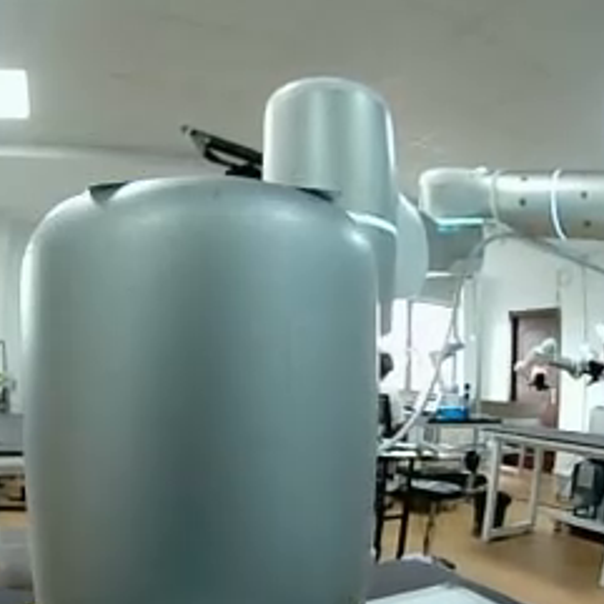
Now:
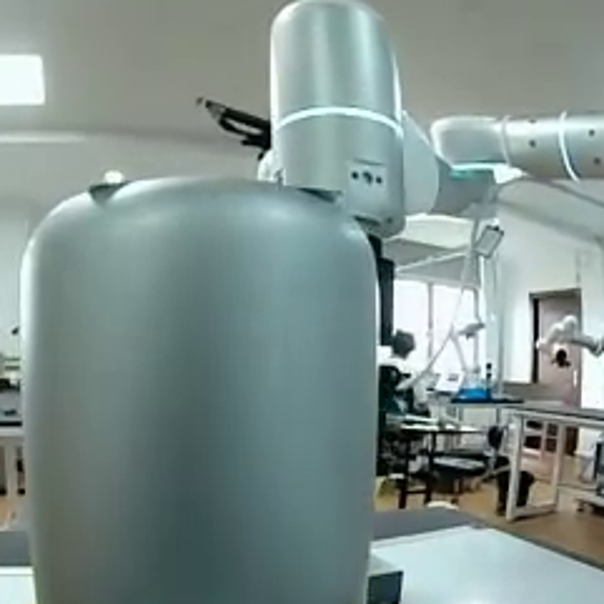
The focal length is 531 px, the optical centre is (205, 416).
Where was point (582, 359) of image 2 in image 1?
[561, 381]
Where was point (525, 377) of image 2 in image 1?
[503, 396]
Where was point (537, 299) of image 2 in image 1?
[516, 318]
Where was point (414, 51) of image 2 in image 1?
[402, 75]
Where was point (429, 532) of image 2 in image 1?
[403, 592]
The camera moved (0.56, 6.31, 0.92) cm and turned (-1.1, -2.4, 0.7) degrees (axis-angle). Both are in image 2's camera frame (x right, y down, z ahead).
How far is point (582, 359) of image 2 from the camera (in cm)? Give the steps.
Same point in image 1: (561, 381)
Lens distortion: too large to triangulate
Depth by eye ≈ 514.4 cm
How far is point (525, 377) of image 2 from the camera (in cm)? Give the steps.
Same point in image 1: (503, 396)
Lens distortion: too large to triangulate
Depth by eye ≈ 537.4 cm
